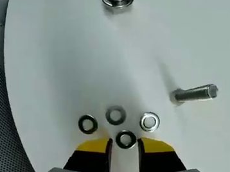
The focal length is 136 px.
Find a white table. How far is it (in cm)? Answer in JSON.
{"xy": [212, 15], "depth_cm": 14.7}
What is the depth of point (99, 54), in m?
0.140
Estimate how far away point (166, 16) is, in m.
0.146
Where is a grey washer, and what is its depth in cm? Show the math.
Pixel: (116, 115)
Edge pixels: (105, 115), (126, 115)
Apparent span = 126 - 105 = 21 px
True span: about 2.0 cm
Depth = focal length * true span / apparent span = 136 * 2.0 / 21 = 13.0 cm
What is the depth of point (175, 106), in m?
0.128
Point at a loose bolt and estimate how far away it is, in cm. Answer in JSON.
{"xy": [195, 94], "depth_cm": 8.6}
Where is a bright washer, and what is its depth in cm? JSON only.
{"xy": [149, 122], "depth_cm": 12.6}
